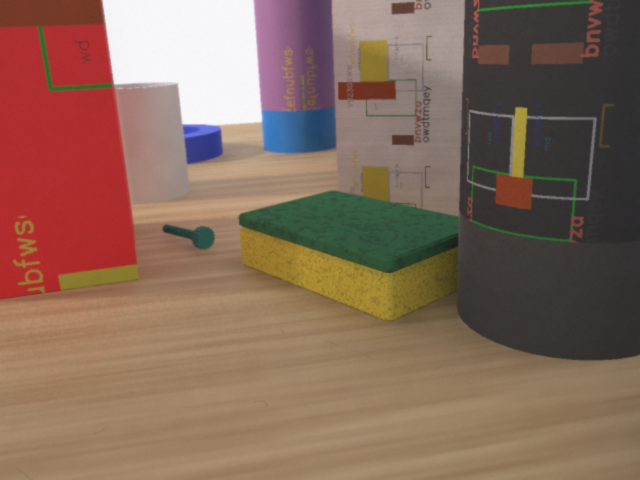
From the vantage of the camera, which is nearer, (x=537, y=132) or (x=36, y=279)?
(x=537, y=132)

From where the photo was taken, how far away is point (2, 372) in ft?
0.689

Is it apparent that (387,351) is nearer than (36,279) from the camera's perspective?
Yes

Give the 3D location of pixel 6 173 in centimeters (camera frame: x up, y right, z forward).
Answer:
(2.8, -13.0, 25.8)

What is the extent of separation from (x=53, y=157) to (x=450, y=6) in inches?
8.30

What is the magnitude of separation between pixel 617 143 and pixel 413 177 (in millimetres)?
184

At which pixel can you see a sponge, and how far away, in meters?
[355,251], 0.236 meters

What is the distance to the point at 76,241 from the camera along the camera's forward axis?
27.4cm

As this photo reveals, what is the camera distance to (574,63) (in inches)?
6.92

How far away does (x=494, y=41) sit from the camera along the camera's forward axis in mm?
190

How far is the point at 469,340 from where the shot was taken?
218mm

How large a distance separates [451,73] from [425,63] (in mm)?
15

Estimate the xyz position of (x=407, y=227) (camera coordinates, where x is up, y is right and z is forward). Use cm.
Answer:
(0.5, 3.7, 26.0)

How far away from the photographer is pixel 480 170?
8.12 inches

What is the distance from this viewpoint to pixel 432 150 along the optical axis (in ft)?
1.156

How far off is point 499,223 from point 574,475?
0.268 feet

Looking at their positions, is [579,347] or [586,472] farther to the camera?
[579,347]

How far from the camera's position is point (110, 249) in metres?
0.280
